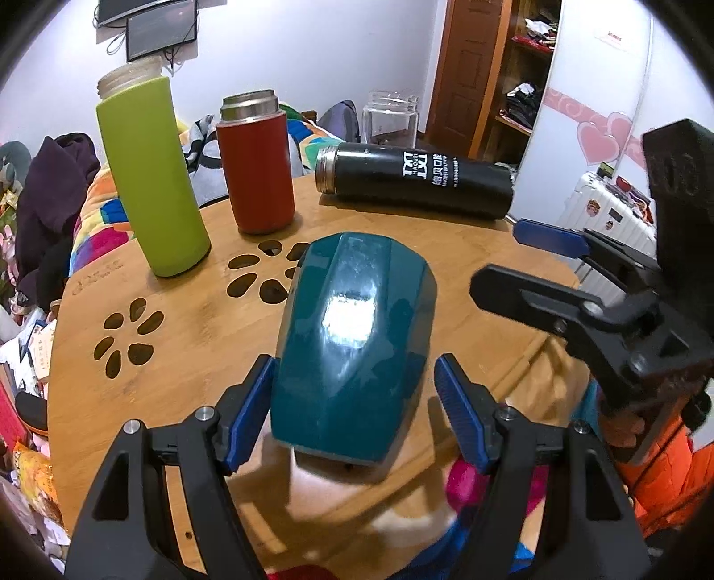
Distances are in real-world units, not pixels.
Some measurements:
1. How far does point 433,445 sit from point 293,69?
194.7 cm
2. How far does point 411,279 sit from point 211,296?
15.5 cm
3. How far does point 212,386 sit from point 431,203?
25.7 cm
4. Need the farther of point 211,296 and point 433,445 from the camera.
point 211,296
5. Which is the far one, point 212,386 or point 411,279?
point 212,386
